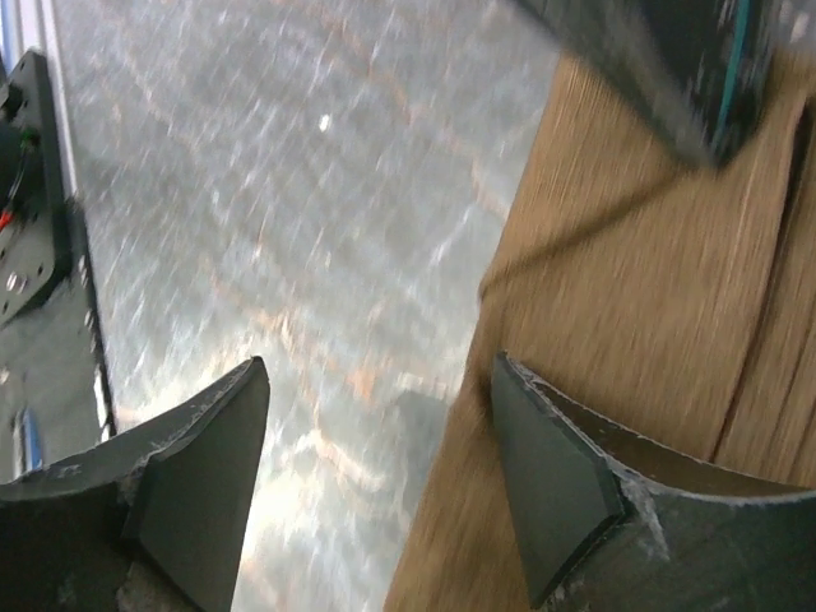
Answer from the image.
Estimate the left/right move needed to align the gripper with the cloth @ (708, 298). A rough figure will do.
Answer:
3 inches to the right
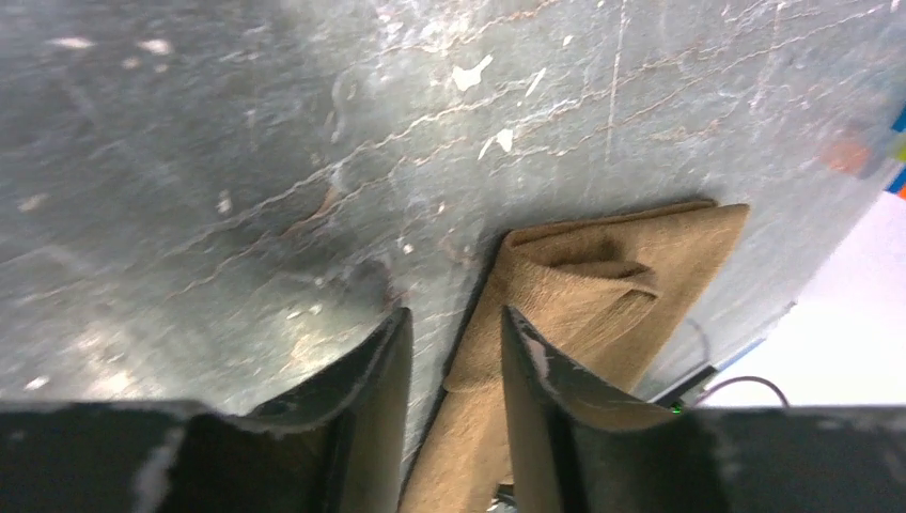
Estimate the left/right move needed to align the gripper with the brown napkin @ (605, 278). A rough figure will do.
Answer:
2 inches to the right
